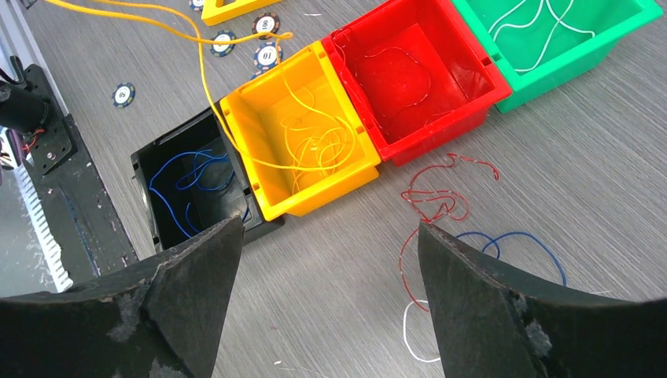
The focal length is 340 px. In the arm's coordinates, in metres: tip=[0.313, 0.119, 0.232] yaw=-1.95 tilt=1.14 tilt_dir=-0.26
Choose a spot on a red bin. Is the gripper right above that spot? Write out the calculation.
Red bin: pixel (425, 83)
Going straight down, the gripper lands at: (384, 255)
Gap right in the picture: about 0.053 m
Gap up in the picture: about 0.187 m
Picture right, in the arm's axes = (cos(yaw), sin(yaw)) = (cos(-1.95), sin(-1.95)) = (-0.370, -0.929)
Picture up, in the arm's axes = (-sin(yaw), cos(yaw)) = (0.929, -0.370)
Move = gap right * picture right + gap up * picture up = 0.053 * (-0.370, -0.929) + 0.187 * (0.929, -0.370) = (0.154, -0.118) m
Goal = tip + move = (0.313, 0.119) + (0.154, -0.118) = (0.467, 0.001) m
Distance to move = sqrt(0.154^2 + (-0.118)^2) = 0.194 m
Lined up (within 0.02 m)? 0.194 >= 0.02, so no
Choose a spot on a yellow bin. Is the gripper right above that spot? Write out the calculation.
Yellow bin: pixel (285, 135)
Going straight down, the gripper lands at: (384, 255)
Gap right in the picture: about -0.114 m
Gap up in the picture: about 0.143 m
Picture right, in the arm's axes = (cos(yaw), sin(yaw)) = (cos(-1.95), sin(-1.95)) = (-0.370, -0.929)
Picture up, in the arm's axes = (-sin(yaw), cos(yaw)) = (0.929, -0.370)
Move = gap right * picture right + gap up * picture up = -0.114 * (-0.370, -0.929) + 0.143 * (0.929, -0.370) = (0.175, 0.053) m
Goal = tip + move = (0.313, 0.119) + (0.175, 0.053) = (0.488, 0.172) m
Distance to move = sqrt(0.175^2 + 0.053^2) = 0.183 m
Lined up (within 0.02 m)? 0.183 >= 0.02, so no
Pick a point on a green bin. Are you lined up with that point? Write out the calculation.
Green bin: pixel (609, 19)
Going straight down, the gripper lands at: (384, 255)
Gap right in the picture: about 0.209 m
Gap up in the picture: about 0.194 m
Picture right, in the arm's axes = (cos(yaw), sin(yaw)) = (cos(-1.95), sin(-1.95)) = (-0.370, -0.929)
Picture up, in the arm's axes = (-sin(yaw), cos(yaw)) = (0.929, -0.370)
Move = gap right * picture right + gap up * picture up = 0.209 * (-0.370, -0.929) + 0.194 * (0.929, -0.370) = (0.103, -0.266) m
Goal = tip + move = (0.313, 0.119) + (0.103, -0.266) = (0.416, -0.147) m
Distance to move = sqrt(0.103^2 + (-0.266)^2) = 0.285 m
Lined up (within 0.02 m)? 0.285 >= 0.02, so no
